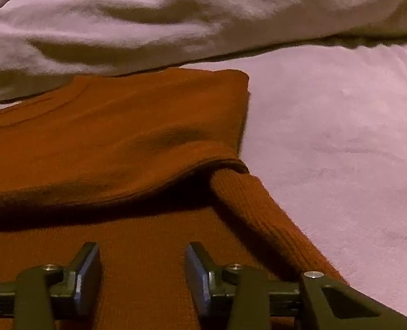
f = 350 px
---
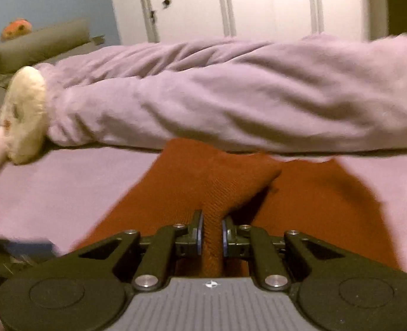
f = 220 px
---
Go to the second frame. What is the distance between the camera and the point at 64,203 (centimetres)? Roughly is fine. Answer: 33 cm
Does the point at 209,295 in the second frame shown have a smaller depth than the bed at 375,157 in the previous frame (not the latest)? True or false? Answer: true
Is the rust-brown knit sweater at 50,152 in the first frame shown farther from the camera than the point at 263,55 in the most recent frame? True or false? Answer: false
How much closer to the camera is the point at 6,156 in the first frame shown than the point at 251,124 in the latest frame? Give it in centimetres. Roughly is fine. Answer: 9 cm
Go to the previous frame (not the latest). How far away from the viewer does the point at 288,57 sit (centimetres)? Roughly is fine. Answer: 40 cm
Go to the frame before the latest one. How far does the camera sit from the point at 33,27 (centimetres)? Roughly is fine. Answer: 39 cm
